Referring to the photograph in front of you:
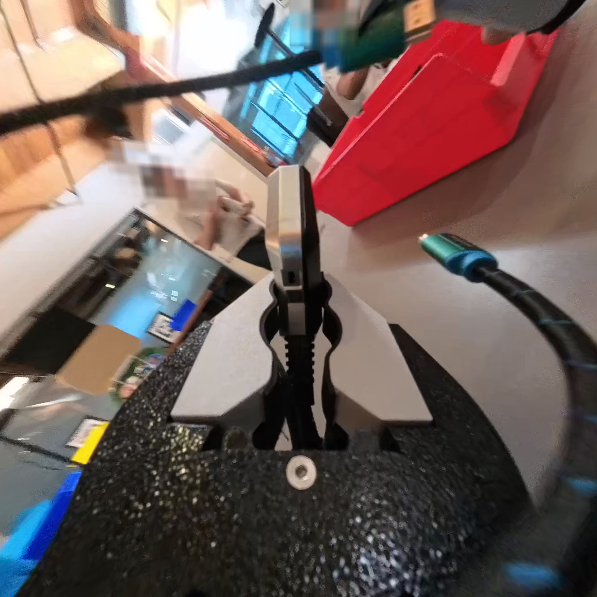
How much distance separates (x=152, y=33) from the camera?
2859mm

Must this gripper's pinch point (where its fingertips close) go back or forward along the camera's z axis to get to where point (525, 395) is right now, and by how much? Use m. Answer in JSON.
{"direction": "back", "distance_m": 0.033}

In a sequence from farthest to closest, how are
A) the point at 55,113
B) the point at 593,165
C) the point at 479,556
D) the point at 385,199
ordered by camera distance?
the point at 55,113 > the point at 385,199 > the point at 593,165 > the point at 479,556

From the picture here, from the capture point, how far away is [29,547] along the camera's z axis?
114.2 centimetres

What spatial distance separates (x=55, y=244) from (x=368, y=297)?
14.189ft

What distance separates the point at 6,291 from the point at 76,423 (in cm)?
169.4

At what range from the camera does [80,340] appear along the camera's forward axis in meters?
1.307

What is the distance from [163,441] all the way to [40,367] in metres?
1.667

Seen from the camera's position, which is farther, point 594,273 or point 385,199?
point 385,199

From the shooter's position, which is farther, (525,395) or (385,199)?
(385,199)

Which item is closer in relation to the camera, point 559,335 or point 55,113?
point 559,335

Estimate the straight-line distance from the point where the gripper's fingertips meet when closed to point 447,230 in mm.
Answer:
168

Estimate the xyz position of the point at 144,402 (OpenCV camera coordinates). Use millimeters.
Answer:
(-41, 28, 66)

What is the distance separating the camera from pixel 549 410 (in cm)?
10.9

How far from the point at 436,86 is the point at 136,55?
4.234m

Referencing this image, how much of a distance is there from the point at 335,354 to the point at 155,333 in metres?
2.719

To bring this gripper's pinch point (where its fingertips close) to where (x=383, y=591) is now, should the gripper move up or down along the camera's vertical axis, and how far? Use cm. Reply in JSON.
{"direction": "down", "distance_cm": 5.9}

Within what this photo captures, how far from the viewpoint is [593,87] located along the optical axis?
184mm

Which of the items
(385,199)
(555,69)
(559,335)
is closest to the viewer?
(559,335)

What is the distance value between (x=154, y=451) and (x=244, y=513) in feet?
0.086

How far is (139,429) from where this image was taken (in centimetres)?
6.0

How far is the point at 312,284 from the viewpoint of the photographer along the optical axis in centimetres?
10.1

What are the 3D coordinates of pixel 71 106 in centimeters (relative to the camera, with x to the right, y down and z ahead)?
(-249.0, -210.5, 274.6)

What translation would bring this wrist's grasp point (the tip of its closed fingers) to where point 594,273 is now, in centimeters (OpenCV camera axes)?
(14.5, 0.3, -2.9)

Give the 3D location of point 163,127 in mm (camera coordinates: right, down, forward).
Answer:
(-2305, -2919, 4264)

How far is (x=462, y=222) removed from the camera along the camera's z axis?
0.730ft

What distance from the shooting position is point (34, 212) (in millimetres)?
3075
